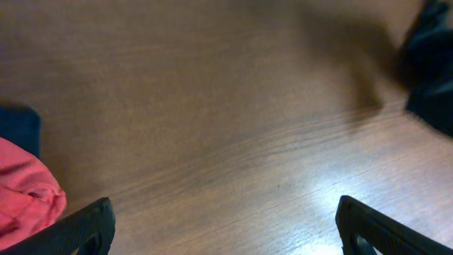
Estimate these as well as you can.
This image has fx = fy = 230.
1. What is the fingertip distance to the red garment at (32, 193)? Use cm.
20.5
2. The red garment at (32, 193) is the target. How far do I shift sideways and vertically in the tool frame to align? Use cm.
left 17.3, down 7.0
